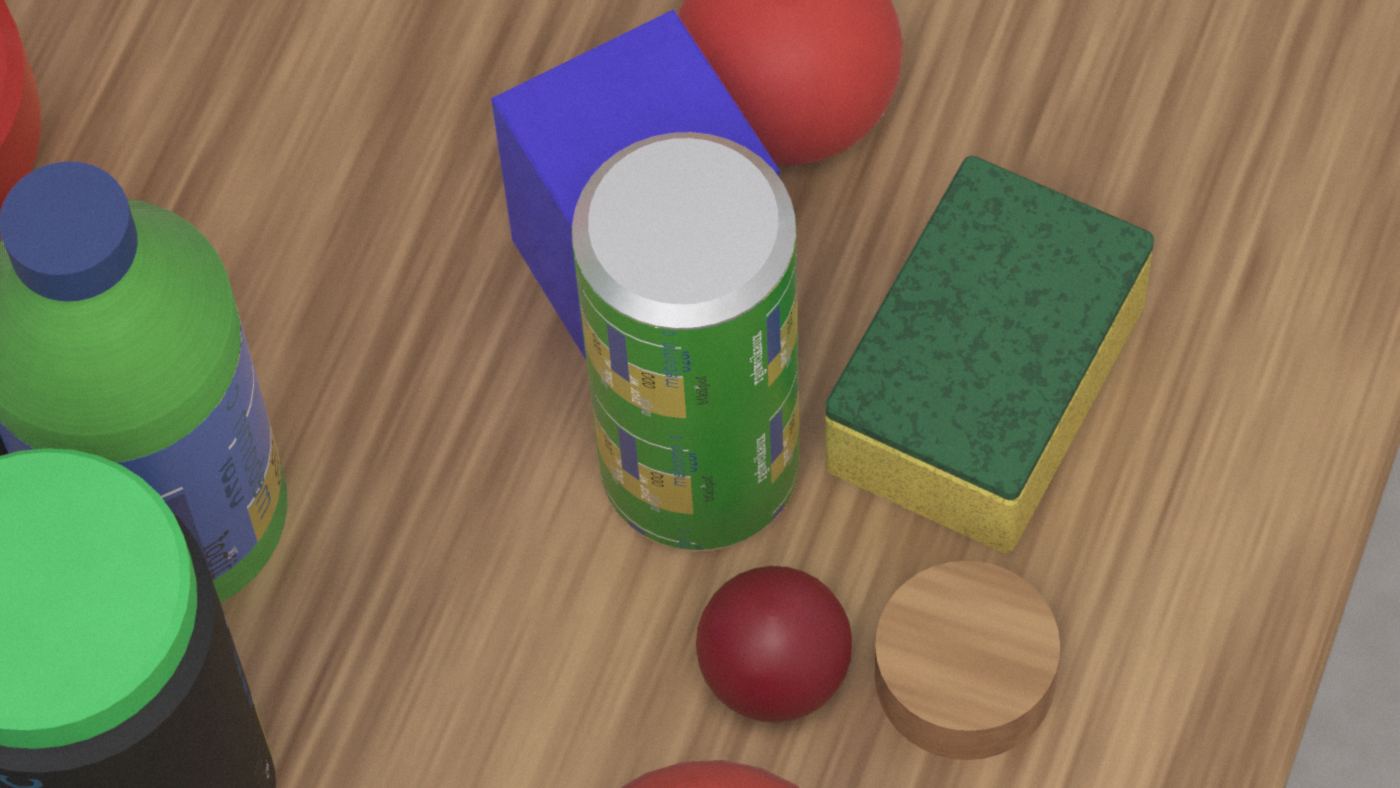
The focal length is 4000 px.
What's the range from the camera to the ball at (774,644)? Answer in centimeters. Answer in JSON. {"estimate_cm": 99.8}
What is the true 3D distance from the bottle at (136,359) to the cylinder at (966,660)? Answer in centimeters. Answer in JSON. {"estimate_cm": 22.6}
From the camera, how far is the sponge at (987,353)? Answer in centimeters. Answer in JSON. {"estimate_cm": 103.2}
